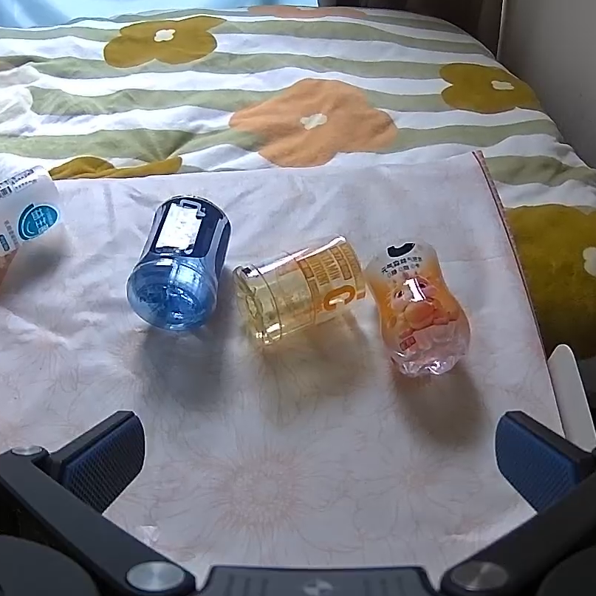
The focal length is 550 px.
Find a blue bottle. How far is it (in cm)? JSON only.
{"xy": [174, 277], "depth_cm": 36.6}
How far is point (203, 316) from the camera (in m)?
0.38
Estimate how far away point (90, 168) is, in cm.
82.6
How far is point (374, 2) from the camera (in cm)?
139.2
